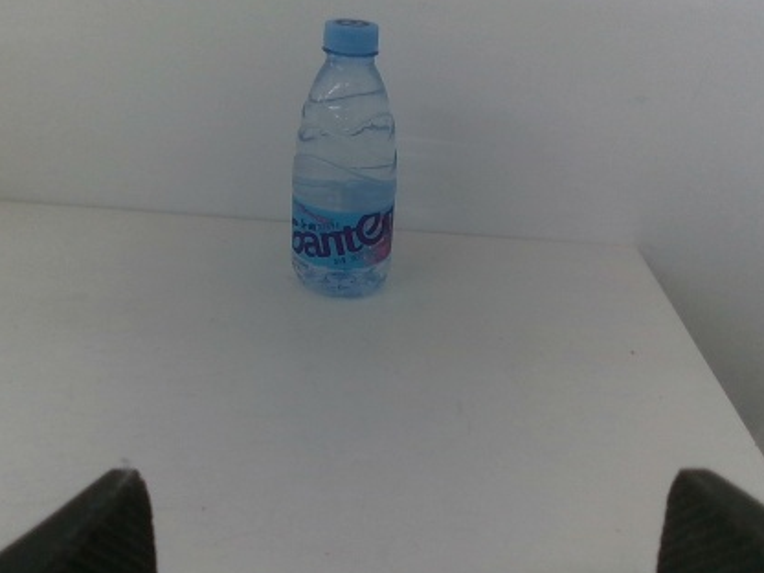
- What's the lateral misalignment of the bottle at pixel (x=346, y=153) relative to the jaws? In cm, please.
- 1.7 cm left
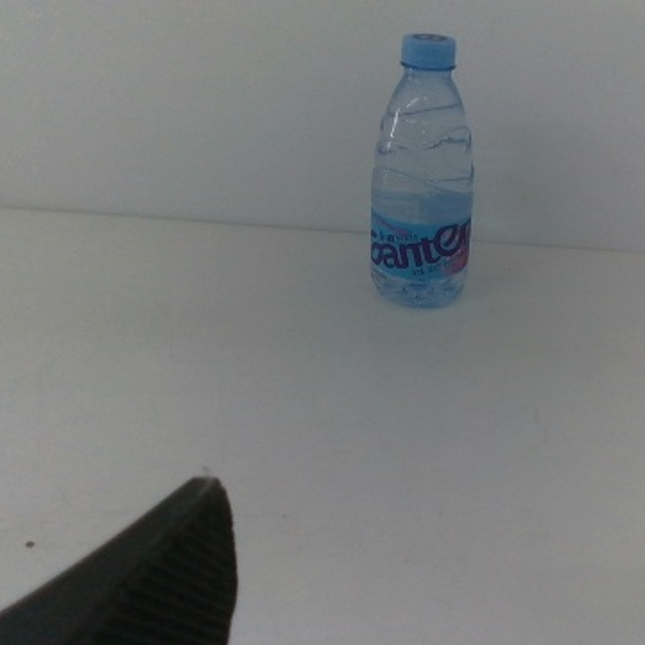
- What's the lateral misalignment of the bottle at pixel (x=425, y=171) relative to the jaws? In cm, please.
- 1.5 cm left
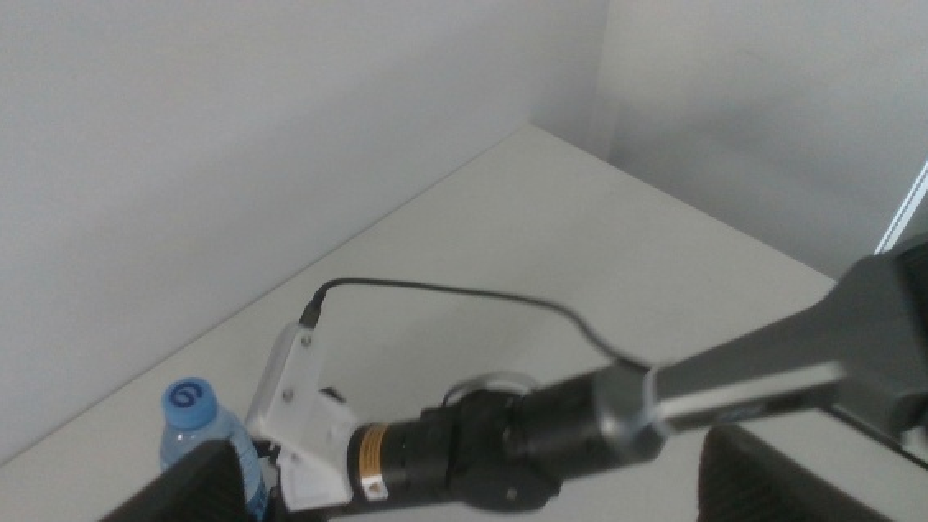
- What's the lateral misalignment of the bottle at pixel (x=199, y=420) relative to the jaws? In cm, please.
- 16.4 cm left
